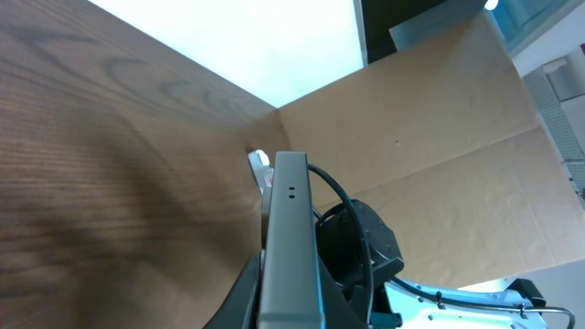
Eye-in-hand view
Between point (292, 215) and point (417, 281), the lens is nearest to point (292, 215).
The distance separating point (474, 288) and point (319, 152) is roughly 0.67 metres.
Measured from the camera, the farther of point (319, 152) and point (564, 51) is point (564, 51).
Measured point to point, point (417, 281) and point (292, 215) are 1.03 metres apart.
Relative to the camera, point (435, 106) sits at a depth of 0.97 metres.
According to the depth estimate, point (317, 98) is 1.11 metres from the camera.
